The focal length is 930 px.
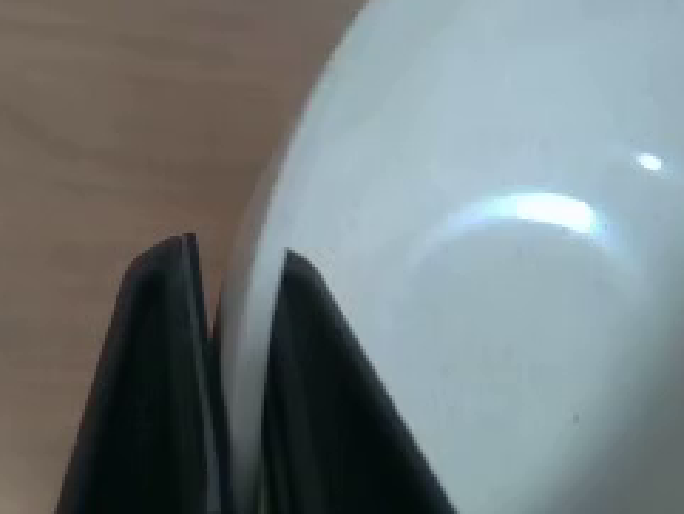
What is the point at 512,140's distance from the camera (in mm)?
156

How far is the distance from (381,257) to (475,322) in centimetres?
2.2

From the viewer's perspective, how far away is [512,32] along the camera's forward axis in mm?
139

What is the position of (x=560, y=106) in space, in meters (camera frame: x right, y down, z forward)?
(0.033, -0.023, 0.155)

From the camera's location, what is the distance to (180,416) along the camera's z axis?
82 mm

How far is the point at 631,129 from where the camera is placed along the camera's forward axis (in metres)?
0.16

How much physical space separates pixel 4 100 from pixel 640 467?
124mm

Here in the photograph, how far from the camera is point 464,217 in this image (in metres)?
0.16

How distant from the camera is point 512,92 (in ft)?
0.49

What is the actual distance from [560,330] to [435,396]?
2.6 cm

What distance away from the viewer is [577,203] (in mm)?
170

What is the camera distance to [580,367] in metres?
0.17

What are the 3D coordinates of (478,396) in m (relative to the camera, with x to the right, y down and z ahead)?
(0.022, 0.024, 0.164)

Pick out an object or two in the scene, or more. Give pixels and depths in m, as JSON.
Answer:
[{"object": "bowl", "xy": [668, 362], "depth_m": 0.176}]

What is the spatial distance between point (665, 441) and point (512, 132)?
0.06 m
